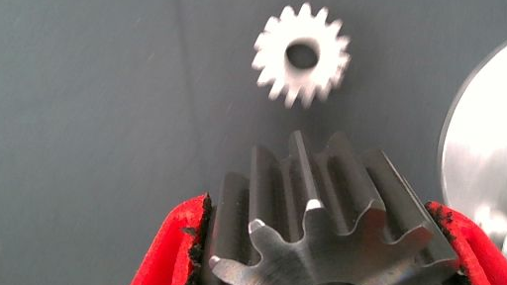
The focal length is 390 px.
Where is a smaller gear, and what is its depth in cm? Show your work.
Position in the image: (305, 30)
Edges: (259, 35), (343, 74)
Size in pixels = sqrt((343 - 259)^2 + (74 - 35)^2) = 93 px
Physical size: about 4.7 cm
Depth = focal length * physical size / size in pixels = 390 * 4.7 / 93 = 19.7 cm
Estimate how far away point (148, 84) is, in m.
0.205
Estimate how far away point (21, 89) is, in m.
0.206
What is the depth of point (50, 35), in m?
0.200
